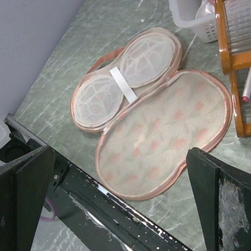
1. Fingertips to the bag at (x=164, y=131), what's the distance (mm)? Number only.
334
